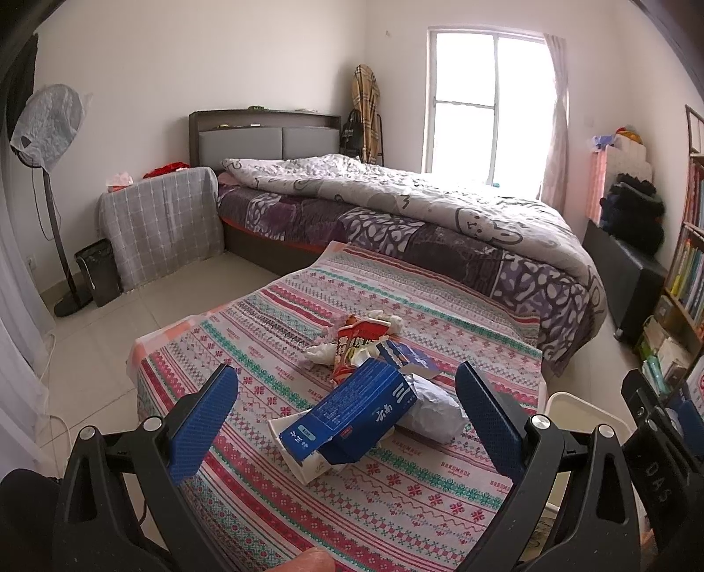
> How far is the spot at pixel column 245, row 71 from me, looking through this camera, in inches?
Somewhere near 58 in.
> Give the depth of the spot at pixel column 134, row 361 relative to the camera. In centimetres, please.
Roughly 40 cm.
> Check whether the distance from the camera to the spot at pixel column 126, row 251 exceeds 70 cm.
Yes.
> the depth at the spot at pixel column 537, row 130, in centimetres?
Roughly 170 cm.
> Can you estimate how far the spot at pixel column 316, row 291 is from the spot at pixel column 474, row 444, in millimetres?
Best guess: 444 mm.
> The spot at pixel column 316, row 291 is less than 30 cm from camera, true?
No.
